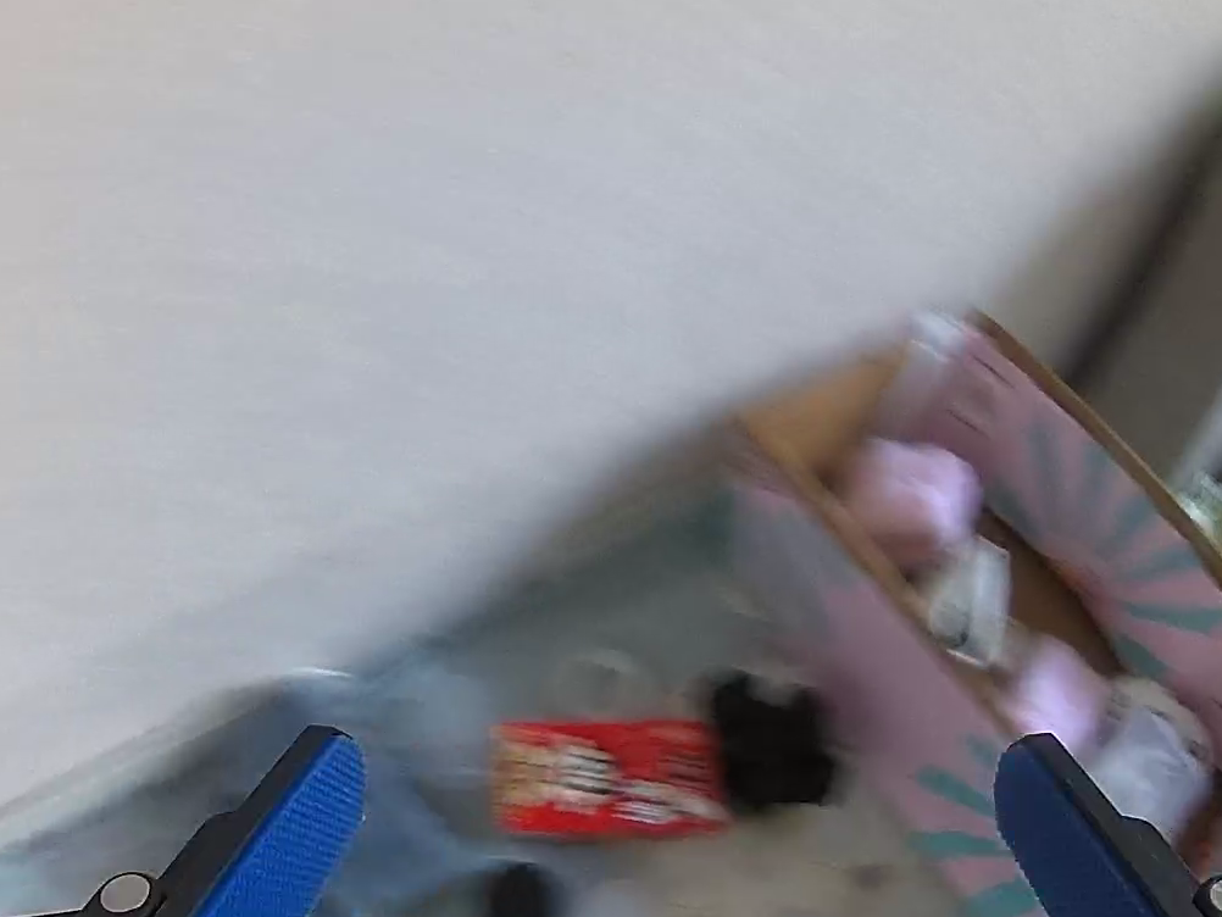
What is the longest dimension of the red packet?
About 9.7 centimeters.
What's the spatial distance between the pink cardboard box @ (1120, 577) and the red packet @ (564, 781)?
About 30.8 centimeters.
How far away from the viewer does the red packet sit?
About 30.6 centimeters.
